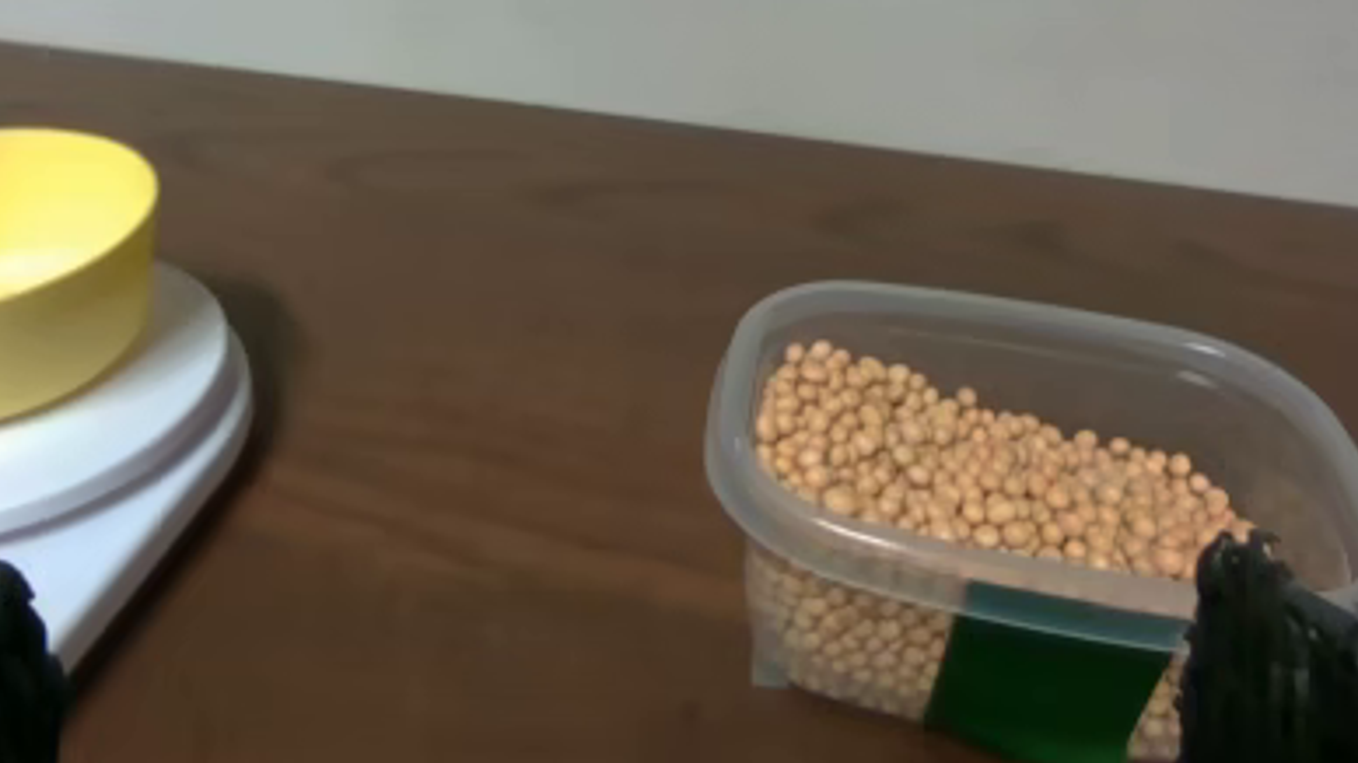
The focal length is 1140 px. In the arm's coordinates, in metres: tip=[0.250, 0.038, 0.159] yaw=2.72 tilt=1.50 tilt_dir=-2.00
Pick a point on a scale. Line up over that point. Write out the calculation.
Scale: pixel (120, 547)
Going straight down, the gripper lands: below the picture
Gap right in the picture ~ -0.127 m
Gap up in the picture ~ 0.168 m
Picture right, in the arm's axes = (cos(yaw), sin(yaw)) = (cos(2.72), sin(2.72)) = (-0.912, 0.409)
Picture up, in the arm's axes = (-sin(yaw), cos(yaw)) = (-0.409, -0.912)
Move = gap right * picture right + gap up * picture up = -0.127 * (-0.912, 0.409) + 0.168 * (-0.409, -0.912) = (0.047, -0.205) m
Target = tip + move = (0.250, 0.038) + (0.047, -0.205) = (0.297, -0.167) m
Length of the move = sqrt(0.047**2 + (-0.205)**2) = 0.210 m
Lined up before the move (within 0.02 m)? 0.210 >= 0.02, so no
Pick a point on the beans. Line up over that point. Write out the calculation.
Beans: pixel (995, 463)
Going straight down, the gripper lands: below the picture
Gap right in the picture ~ 0.110 m
Gap up in the picture ~ 0.178 m
Picture right, in the arm's axes = (cos(yaw), sin(yaw)) = (cos(2.72), sin(2.72)) = (-0.912, 0.409)
Picture up, in the arm's axes = (-sin(yaw), cos(yaw)) = (-0.409, -0.912)
Move = gap right * picture right + gap up * picture up = 0.110 * (-0.912, 0.409) + 0.178 * (-0.409, -0.912) = (-0.173, -0.117) m
Target = tip + move = (0.250, 0.038) + (-0.173, -0.117) = (0.077, -0.079) m
Length of the move = sqrt((-0.173)**2 + (-0.117)**2) = 0.209 m
Lined up before the move (within 0.02 m)? 0.209 >= 0.02, so no
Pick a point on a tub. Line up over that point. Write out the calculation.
Tub: pixel (1058, 327)
Going straight down, the gripper lands: below the picture
Gap right in the picture ~ 0.137 m
Gap up in the picture ~ 0.219 m
Picture right, in the arm's axes = (cos(yaw), sin(yaw)) = (cos(2.72), sin(2.72)) = (-0.912, 0.409)
Picture up, in the arm's axes = (-sin(yaw), cos(yaw)) = (-0.409, -0.912)
Move = gap right * picture right + gap up * picture up = 0.137 * (-0.912, 0.409) + 0.219 * (-0.409, -0.912) = (-0.215, -0.144) m
Target = tip + move = (0.250, 0.038) + (-0.215, -0.144) = (0.035, -0.106) m
Length of the move = sqrt((-0.215)**2 + (-0.144)**2) = 0.259 m
Lined up before the move (within 0.02 m)? 0.259 >= 0.02, so no
